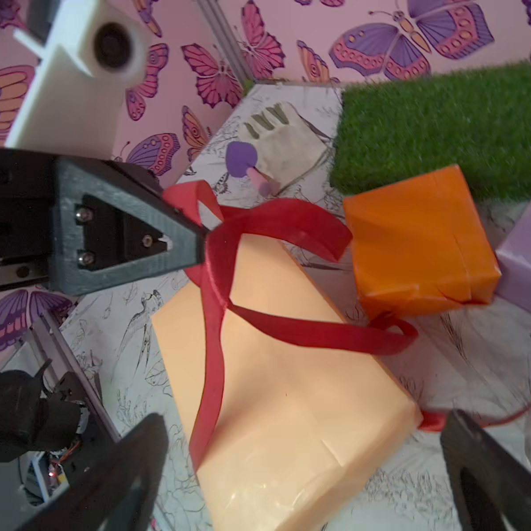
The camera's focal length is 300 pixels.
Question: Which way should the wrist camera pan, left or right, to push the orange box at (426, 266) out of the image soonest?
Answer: left

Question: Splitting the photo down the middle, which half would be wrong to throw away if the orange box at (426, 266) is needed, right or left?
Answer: right

